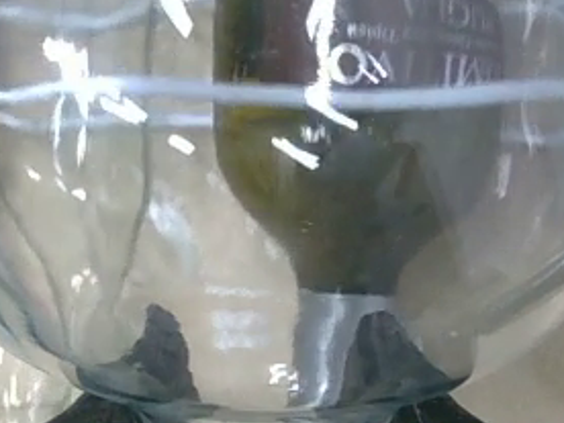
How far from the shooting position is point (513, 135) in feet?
0.309

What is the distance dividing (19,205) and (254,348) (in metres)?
0.029

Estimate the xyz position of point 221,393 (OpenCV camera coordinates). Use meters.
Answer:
(-0.007, 0.020, 0.097)

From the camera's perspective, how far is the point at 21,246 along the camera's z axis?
0.307 feet

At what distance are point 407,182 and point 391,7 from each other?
0.057ft

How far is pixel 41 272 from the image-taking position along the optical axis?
94 mm

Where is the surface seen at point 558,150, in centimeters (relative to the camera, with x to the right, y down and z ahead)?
(3.0, -0.7, 9.8)

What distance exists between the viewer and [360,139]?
8.8 centimetres

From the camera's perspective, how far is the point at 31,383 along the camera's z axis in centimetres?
28.5

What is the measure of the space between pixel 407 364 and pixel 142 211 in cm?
3.5

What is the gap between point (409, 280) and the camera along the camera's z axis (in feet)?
0.311

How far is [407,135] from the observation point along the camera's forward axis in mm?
89

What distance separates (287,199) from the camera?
0.089 m

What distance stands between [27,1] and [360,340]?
4.9cm

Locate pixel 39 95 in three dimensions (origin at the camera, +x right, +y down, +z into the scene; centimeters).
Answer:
(-2.4, -1.1, 8.8)

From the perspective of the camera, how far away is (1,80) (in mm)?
89
